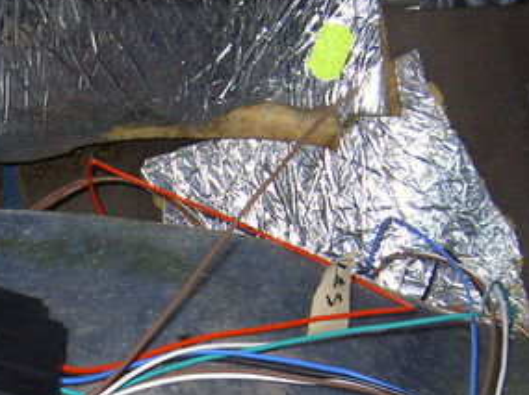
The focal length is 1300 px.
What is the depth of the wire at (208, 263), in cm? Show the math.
Edges: (62, 372), (385, 292)
Actual span ≈ 15.3 cm
Span in pixels = √((385 − 62)² + (372 − 292)²) = 333 px
Distance from the camera = focal length × actual span / span in pixels = 1300 × 15.3 / 333 = 59.7 cm
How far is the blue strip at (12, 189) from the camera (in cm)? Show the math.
Edges: (8, 165), (14, 208)
Actual span ≈ 2.2 cm
Span in pixels = √((14 − 8)² + (208 − 165)²) = 43 px
Distance from the camera = focal length × actual span / span in pixels = 1300 × 2.2 / 43 = 66.5 cm
